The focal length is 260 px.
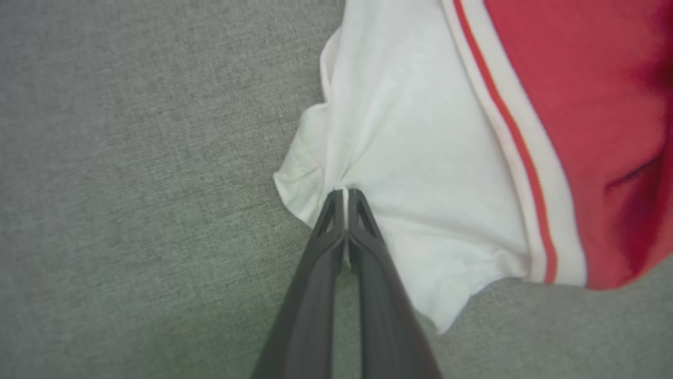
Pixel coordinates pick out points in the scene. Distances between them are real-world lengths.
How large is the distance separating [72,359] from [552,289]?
19.1 cm

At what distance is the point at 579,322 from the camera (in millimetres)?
105

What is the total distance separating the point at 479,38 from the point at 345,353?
0.444ft

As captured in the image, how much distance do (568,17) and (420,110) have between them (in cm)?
8.2

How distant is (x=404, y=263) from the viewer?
0.317 feet

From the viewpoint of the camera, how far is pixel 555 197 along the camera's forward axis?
9.9cm

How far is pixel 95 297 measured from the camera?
90 mm

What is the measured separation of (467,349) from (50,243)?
6.54 inches

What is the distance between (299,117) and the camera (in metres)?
0.097

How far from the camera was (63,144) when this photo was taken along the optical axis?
0.302 feet

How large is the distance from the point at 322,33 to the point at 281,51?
0.058 ft

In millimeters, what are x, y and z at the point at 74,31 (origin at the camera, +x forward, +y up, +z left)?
(95, 60, 104)

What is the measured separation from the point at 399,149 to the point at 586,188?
3.07 inches

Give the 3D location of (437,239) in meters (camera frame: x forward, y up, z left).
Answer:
(0.099, -0.023, -0.039)

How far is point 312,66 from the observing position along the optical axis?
0.099 m

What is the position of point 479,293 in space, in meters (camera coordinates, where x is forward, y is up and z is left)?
(0.101, -0.045, -0.058)

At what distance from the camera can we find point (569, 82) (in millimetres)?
104

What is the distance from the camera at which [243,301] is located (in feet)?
0.307
